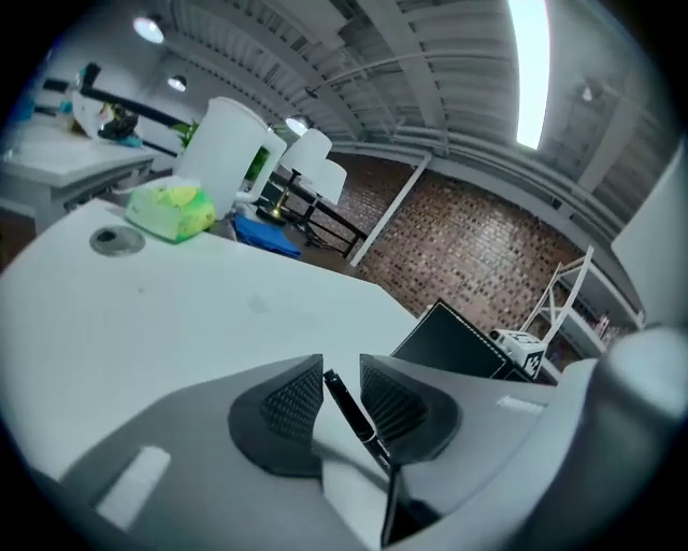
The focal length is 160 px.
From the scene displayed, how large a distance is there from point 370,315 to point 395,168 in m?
2.957

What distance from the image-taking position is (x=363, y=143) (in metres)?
2.731

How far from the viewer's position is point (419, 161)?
213.3 centimetres

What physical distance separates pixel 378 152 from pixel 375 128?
622 mm

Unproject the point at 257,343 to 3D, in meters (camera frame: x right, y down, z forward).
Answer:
(-0.078, 0.062, 0.132)

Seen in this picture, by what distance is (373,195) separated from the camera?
2601 mm

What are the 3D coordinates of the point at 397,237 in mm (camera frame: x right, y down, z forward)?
(762, -548, 2215)

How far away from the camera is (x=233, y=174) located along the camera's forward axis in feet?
0.859

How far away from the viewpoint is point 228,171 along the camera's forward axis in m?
0.247

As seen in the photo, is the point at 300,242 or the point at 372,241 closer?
the point at 300,242

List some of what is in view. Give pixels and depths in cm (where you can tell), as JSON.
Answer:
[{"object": "holder", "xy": [452, 344], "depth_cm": 11.2}, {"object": "pen", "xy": [350, 407]}]

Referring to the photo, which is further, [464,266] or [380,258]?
[380,258]

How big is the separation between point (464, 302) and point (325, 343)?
2.007 metres

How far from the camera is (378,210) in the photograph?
2.500 metres

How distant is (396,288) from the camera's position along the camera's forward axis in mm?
2119

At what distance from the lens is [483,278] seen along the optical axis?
1513 mm

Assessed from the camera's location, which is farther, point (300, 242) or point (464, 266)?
point (464, 266)

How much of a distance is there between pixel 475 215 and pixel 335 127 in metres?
3.636
